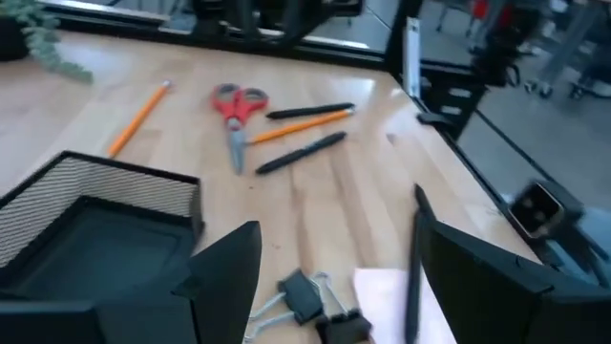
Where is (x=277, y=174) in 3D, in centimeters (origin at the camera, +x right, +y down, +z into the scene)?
(-3.1, -0.1, 31.5)

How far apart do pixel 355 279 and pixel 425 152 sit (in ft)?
0.764

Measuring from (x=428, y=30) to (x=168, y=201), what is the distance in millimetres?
4489

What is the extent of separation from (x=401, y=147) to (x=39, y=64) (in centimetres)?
49.1

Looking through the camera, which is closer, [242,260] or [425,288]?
[242,260]

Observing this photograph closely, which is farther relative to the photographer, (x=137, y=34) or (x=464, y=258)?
(x=137, y=34)

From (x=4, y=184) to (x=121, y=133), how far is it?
4.15 inches

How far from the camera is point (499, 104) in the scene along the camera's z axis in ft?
9.516

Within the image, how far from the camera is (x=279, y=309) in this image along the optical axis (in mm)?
206

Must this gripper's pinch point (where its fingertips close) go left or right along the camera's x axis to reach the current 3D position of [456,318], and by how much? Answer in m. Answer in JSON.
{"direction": "right", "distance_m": 0.030}

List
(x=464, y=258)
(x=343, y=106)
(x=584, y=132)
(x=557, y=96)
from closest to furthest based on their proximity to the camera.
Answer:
1. (x=464, y=258)
2. (x=343, y=106)
3. (x=584, y=132)
4. (x=557, y=96)

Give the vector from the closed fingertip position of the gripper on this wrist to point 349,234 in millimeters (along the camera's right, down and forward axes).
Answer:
(26, 32, 160)

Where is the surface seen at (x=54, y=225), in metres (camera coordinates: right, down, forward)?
(-0.181, 0.036, 0.219)

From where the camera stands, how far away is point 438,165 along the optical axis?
383 millimetres

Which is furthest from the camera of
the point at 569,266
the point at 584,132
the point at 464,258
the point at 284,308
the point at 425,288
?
the point at 584,132

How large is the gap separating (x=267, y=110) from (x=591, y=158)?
9.653 feet

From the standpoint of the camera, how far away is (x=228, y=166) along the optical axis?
1.023 ft

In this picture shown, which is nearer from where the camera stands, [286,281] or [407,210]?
[286,281]

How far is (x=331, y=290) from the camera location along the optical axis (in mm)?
222

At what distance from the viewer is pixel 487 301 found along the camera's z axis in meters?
0.070

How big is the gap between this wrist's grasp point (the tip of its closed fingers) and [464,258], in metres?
0.043

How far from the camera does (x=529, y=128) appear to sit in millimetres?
2578

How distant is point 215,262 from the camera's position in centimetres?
7.4

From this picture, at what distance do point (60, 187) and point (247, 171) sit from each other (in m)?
0.149

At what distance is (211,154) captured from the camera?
1.061ft

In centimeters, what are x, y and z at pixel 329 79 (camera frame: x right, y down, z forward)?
(3.8, -16.7, 53.9)

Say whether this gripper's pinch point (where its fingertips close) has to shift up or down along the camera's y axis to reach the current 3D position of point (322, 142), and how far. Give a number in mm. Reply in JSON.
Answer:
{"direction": "up", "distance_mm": 57}
